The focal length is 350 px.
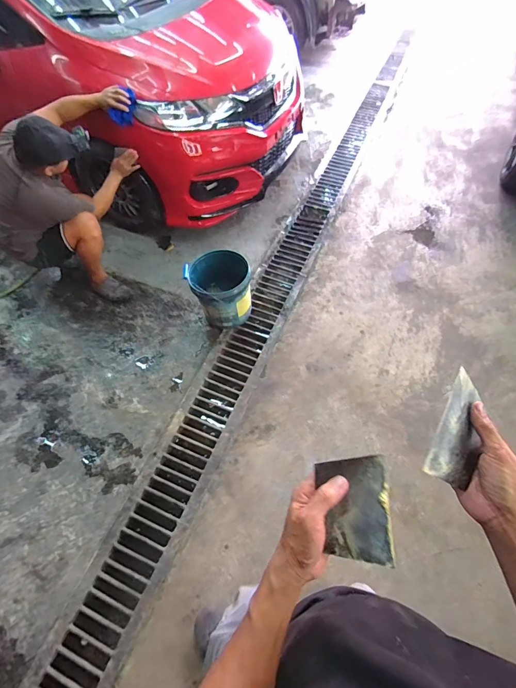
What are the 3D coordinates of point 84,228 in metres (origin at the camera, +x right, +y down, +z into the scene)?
(-0.857, -0.569, 1.730)

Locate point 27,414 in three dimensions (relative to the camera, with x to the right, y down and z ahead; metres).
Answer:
(-1.098, 0.336, 1.671)

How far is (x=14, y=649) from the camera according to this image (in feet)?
3.949

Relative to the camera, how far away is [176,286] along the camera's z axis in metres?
2.095

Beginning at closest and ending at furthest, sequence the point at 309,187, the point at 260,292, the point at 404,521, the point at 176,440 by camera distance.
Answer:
the point at 404,521 < the point at 176,440 < the point at 260,292 < the point at 309,187

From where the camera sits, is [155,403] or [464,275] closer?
[155,403]

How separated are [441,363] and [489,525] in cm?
148.3

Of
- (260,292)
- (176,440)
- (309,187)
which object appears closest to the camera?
(176,440)

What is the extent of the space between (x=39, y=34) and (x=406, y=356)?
2376 millimetres

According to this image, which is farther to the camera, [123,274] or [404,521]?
[123,274]

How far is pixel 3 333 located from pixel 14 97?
1296mm

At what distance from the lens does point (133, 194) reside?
6.942ft

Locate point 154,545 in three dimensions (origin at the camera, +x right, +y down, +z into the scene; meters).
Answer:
(-0.408, 0.792, 1.375)

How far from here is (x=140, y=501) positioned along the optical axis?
1.473m

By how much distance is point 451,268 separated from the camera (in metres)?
2.137

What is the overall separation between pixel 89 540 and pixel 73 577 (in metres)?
0.125

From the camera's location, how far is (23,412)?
1.678m

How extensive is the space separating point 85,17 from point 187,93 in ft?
1.853

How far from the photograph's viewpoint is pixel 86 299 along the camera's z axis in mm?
2045

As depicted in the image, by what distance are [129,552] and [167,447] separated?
420mm

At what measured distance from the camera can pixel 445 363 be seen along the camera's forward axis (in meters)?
1.742

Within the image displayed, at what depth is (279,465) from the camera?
151.7 centimetres

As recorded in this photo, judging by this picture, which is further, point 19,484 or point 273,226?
point 273,226
